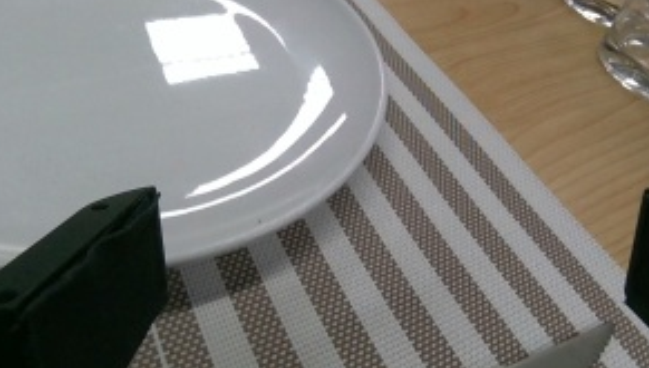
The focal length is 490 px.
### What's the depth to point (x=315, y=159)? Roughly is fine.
18 centimetres

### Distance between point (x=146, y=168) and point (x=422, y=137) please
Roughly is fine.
11 centimetres

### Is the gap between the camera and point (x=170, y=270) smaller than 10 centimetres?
No

